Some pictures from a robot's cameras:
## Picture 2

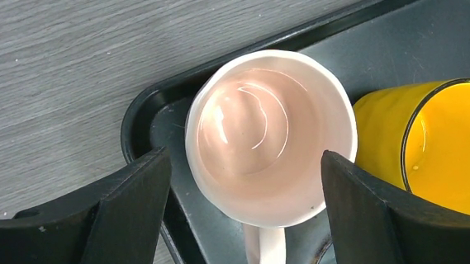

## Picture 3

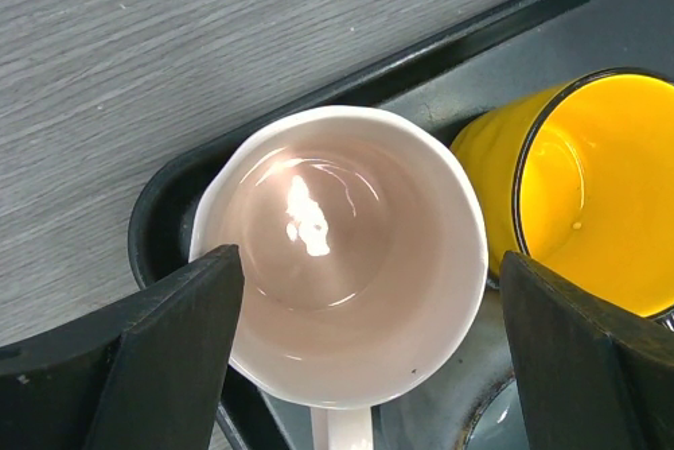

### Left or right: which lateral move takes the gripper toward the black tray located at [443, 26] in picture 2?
right

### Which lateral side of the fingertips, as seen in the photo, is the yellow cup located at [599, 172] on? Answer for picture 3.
right

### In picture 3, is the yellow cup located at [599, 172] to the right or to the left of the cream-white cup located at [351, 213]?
right

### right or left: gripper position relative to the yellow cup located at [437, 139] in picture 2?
left

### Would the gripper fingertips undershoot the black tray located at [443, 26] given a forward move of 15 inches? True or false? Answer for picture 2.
false

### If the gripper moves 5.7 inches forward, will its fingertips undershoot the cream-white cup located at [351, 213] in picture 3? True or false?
false

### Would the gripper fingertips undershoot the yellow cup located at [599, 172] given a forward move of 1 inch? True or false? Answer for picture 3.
true

